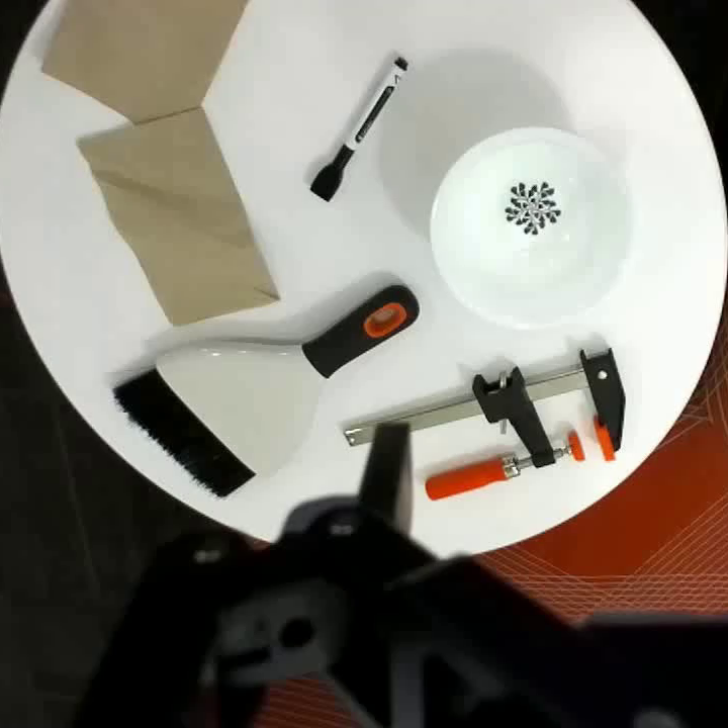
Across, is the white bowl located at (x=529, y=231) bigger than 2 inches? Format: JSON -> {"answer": true}
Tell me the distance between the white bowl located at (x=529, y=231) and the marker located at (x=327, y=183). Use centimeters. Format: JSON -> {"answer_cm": 16.1}
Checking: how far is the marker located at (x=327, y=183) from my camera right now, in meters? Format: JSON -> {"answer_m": 0.569}
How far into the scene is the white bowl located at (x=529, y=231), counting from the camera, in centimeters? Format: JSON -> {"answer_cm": 58.3}
